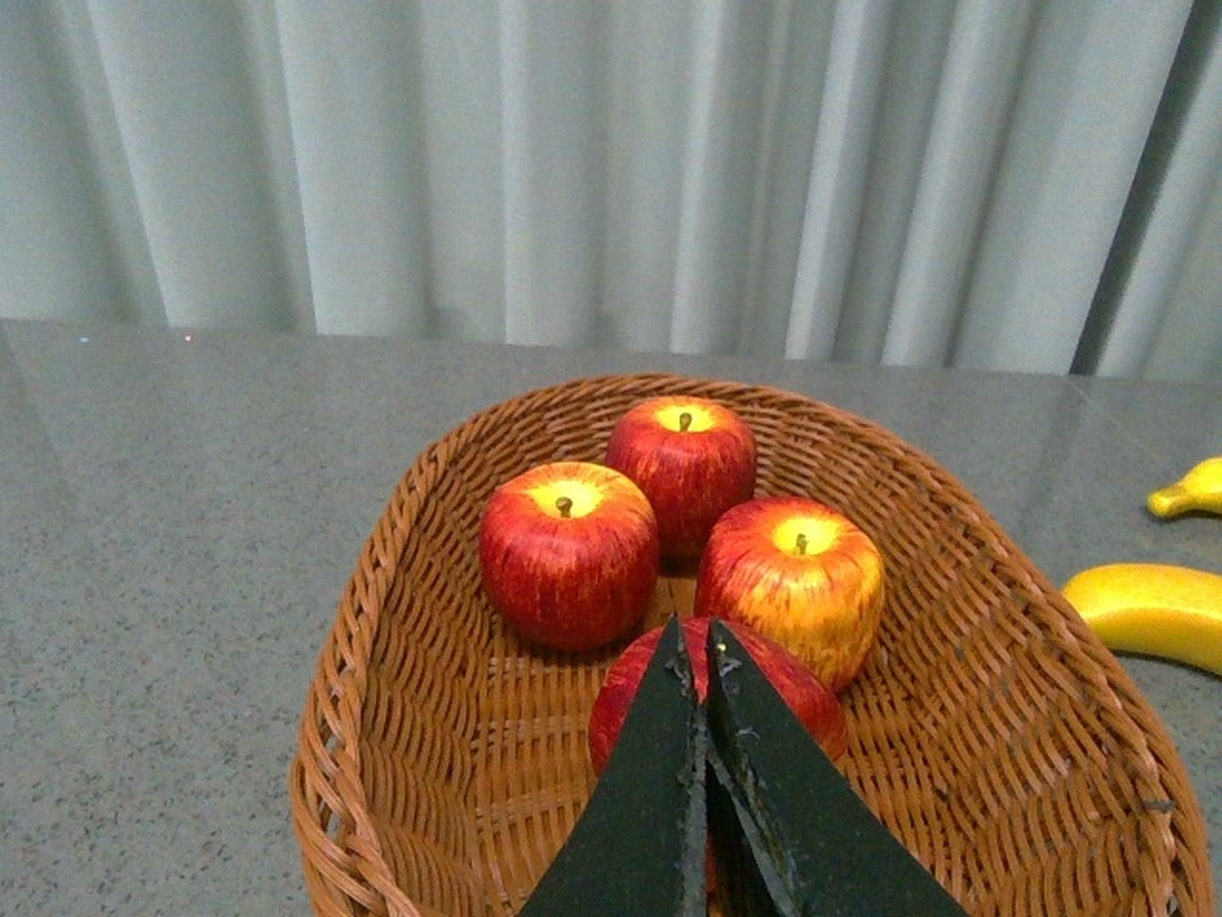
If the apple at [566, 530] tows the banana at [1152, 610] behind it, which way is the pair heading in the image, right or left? left
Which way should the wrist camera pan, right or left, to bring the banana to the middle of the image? right
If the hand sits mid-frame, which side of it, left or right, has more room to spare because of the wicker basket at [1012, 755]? left
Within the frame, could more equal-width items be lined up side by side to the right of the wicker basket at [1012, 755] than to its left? no
